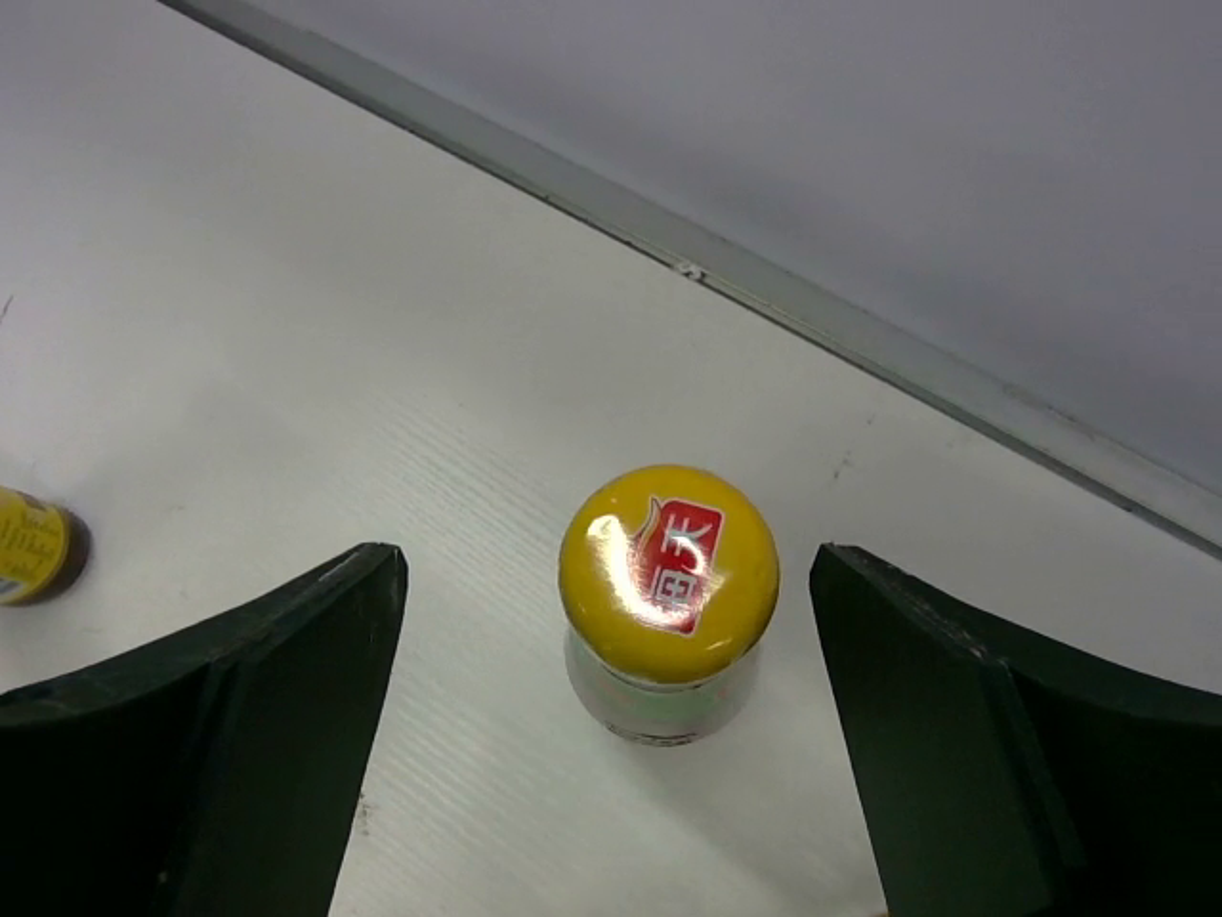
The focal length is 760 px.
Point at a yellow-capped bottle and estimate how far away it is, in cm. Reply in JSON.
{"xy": [669, 554], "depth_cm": 10.9}
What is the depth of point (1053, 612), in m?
0.285
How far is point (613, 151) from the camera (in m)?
0.369
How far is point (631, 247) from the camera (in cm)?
35.8
